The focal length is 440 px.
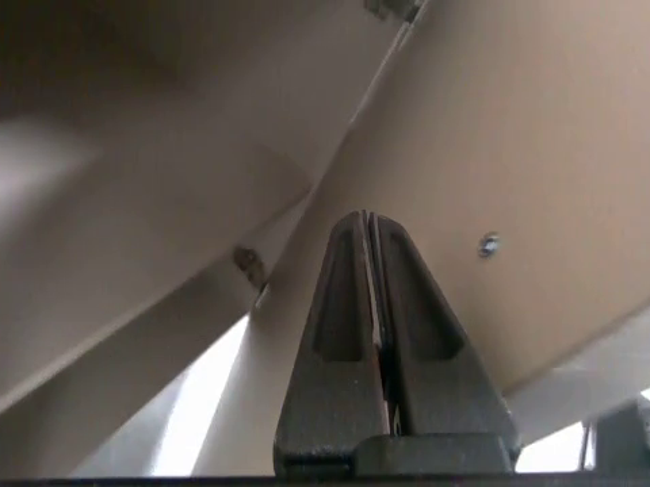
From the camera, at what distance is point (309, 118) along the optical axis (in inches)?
18.81

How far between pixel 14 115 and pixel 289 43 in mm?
276

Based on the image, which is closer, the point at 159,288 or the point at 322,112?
the point at 159,288

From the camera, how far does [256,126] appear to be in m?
0.517

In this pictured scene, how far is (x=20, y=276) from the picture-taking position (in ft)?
1.055

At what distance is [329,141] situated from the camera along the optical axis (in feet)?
1.576

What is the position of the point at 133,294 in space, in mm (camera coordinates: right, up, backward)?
(-148, -39, -343)

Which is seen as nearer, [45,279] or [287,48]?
[45,279]

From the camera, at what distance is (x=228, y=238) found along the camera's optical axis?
0.416 meters

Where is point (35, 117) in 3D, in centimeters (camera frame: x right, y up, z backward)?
(-28.6, 12.5, -44.0)

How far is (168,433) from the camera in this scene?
64.9 cm

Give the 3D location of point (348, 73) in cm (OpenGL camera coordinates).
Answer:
(2.3, 16.6, -43.1)

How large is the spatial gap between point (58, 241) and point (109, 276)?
0.054 meters

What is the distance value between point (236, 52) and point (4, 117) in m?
0.234

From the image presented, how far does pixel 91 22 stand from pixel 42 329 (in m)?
0.452

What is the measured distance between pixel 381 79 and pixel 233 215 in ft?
0.634

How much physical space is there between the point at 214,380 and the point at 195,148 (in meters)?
0.385

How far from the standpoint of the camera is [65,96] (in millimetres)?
475

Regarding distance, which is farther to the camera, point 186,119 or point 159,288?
point 186,119

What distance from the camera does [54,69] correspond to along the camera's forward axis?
1.624ft

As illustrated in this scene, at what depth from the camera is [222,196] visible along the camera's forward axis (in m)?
0.451
